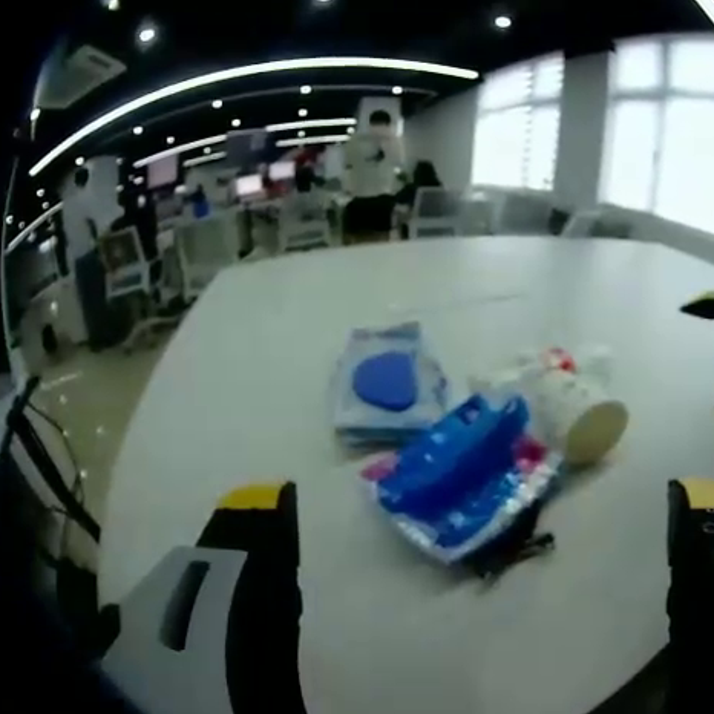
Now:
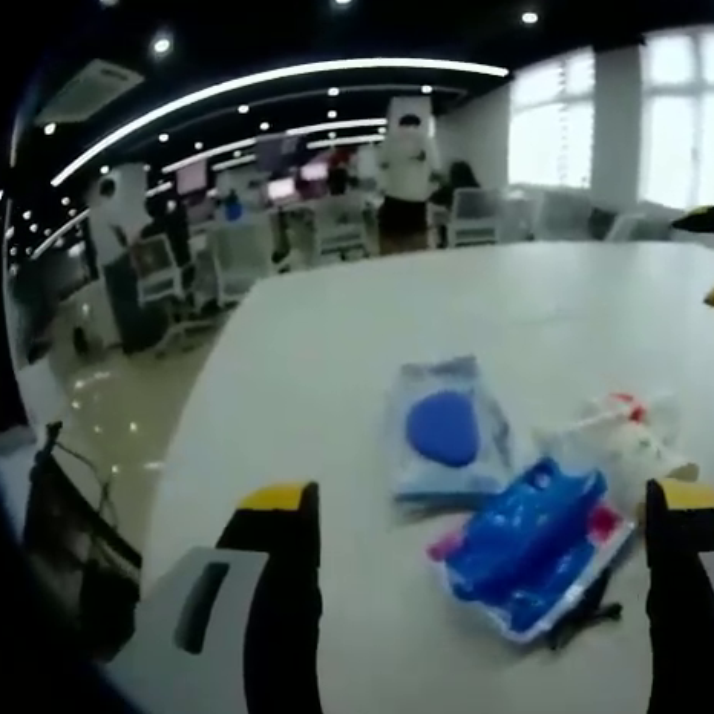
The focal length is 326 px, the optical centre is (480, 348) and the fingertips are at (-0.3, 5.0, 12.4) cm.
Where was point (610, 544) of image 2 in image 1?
[538, 475]
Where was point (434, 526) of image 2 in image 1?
[372, 457]
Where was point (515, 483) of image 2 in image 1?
[446, 417]
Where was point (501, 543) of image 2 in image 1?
[429, 466]
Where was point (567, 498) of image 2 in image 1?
[492, 426]
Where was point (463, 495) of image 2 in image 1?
[398, 430]
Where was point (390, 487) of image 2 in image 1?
[334, 428]
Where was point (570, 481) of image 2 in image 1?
[496, 414]
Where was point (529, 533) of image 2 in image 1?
[454, 453]
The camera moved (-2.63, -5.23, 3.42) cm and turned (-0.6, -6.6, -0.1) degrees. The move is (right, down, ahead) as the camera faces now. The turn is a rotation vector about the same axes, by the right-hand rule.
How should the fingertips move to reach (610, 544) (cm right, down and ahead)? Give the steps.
Match in image 1: (538, 475)
Lens distortion: too large to triangulate
Depth: about 20.2 cm
Right of the camera: about 10.0 cm
Down from the camera: about 15.0 cm
Offset = (right, down, depth) - fingertips = (10.0, 15.0, 20.2) - (-0.3, 5.0, 12.4) = (10.3, 10.0, 7.8) cm
Is that point where the fingertips would close? no
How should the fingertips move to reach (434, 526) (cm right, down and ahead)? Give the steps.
Match in image 1: (372, 457)
Lens distortion: too large to triangulate
Depth: about 24.6 cm
Right of the camera: about -3.9 cm
Down from the camera: about 15.1 cm
Offset = (right, down, depth) - fingertips = (-3.9, 15.1, 24.6) - (-0.3, 5.0, 12.4) = (-3.6, 10.1, 12.2) cm
Is that point where the fingertips would close? no
